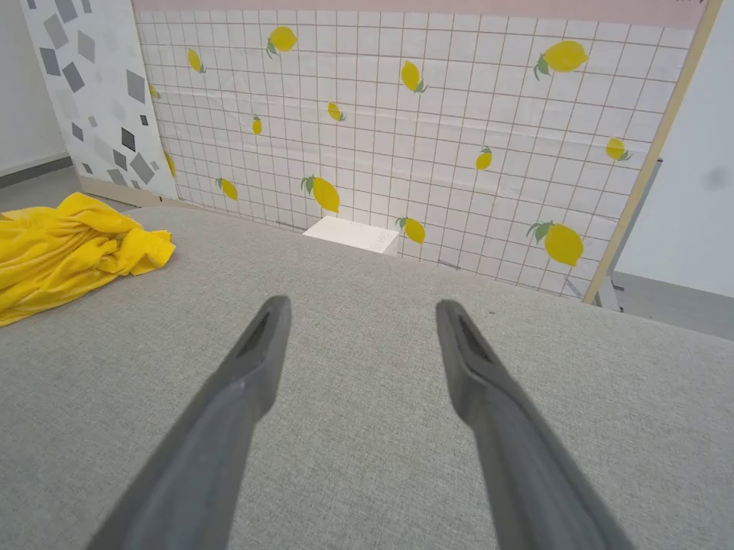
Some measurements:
1. I need the depth offset of point (362,176) relative to point (731,509), please. (Unit: m)
The gap is 0.745 metres.
2. How far is the garment at pixel (47,260) to point (731,509), in m?
Roughly 0.534 metres in a straight line.
3. Now determine: point (383,233) or point (213,309), which is farther from the camera?
Point (383,233) is farther.
4. what is distance of the garment at pixel (47,260) to the camera
(Unit: m)
About 0.324 metres.
5. For this image, is point (306,467) less than 0.09 metres away from the camera? (Y/N)
N
6. Is point (159,108) nearer than 2 metres to the camera or not? (Y/N)
Y
